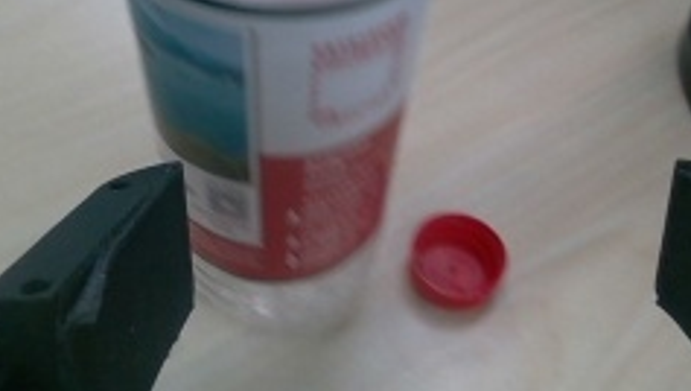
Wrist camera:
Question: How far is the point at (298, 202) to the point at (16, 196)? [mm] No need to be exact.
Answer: 134 mm

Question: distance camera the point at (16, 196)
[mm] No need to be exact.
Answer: 227 mm

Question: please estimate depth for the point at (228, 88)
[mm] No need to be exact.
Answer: 119 mm

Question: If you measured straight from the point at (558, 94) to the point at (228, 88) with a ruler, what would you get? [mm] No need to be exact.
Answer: 196 mm

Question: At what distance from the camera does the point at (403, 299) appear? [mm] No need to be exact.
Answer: 212 mm

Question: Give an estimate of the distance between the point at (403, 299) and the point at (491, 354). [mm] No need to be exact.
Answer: 33 mm

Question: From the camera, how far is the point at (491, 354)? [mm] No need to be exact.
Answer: 203 mm

